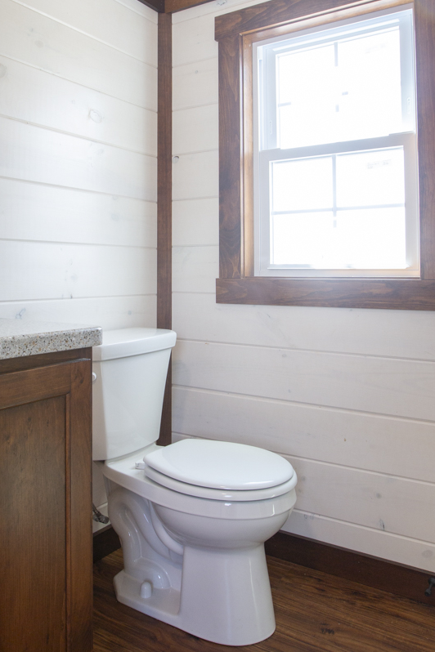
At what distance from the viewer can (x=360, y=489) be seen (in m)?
2.01

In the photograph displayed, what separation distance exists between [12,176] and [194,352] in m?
1.00

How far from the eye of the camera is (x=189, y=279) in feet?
7.60

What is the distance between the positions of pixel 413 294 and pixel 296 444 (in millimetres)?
659

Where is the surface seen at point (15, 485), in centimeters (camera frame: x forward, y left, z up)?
(101, 36, -28)

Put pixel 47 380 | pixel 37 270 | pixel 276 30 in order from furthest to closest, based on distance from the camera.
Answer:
1. pixel 276 30
2. pixel 37 270
3. pixel 47 380

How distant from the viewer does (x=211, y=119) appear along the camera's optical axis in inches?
87.9

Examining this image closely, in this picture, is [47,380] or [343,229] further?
[343,229]

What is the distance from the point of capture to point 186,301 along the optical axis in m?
2.33

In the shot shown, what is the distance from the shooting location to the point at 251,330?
2.18 metres

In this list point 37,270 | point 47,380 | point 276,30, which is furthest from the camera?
point 276,30

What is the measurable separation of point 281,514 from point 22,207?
3.81ft

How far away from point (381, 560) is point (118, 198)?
1535mm

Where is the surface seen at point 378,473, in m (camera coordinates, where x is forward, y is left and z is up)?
(1.98, -0.51, -0.48)

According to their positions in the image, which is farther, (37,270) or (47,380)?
(37,270)

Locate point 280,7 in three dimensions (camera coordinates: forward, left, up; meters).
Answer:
(2.06, -0.22, 1.15)

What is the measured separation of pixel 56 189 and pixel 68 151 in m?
0.15

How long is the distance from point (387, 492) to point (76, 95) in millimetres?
1679

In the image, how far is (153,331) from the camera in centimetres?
202

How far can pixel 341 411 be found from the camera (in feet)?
6.66

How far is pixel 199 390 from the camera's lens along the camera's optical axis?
90.9 inches

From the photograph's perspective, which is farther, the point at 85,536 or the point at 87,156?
the point at 87,156

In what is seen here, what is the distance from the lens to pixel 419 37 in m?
1.85
